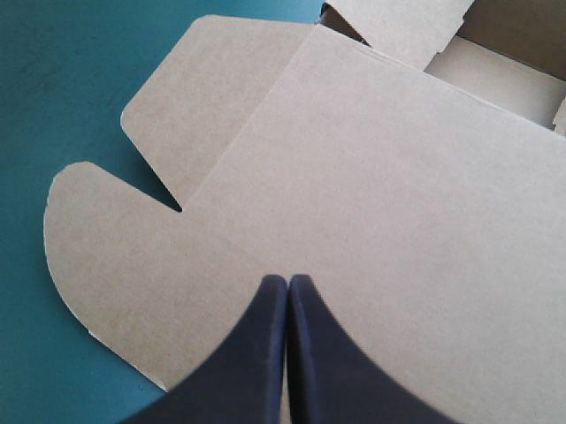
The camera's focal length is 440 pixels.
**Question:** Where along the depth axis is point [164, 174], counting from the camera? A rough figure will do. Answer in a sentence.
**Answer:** The distance between the lens and point [164, 174] is 13 in.

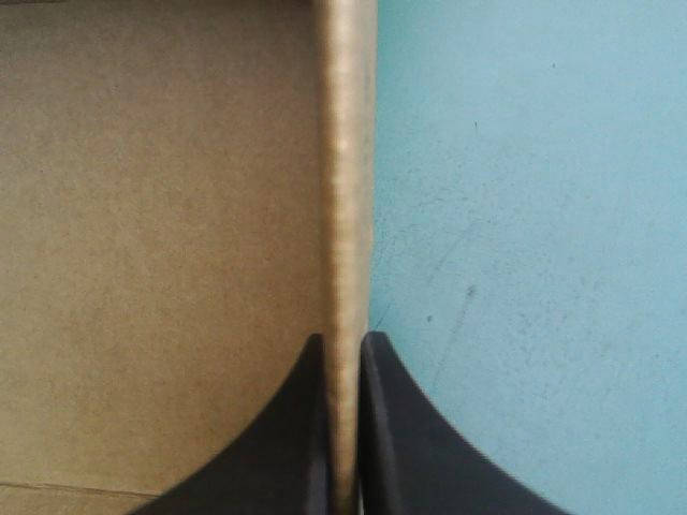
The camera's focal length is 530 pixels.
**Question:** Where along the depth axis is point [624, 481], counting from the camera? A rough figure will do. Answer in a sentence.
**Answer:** The distance between the lens and point [624, 481] is 14 in.

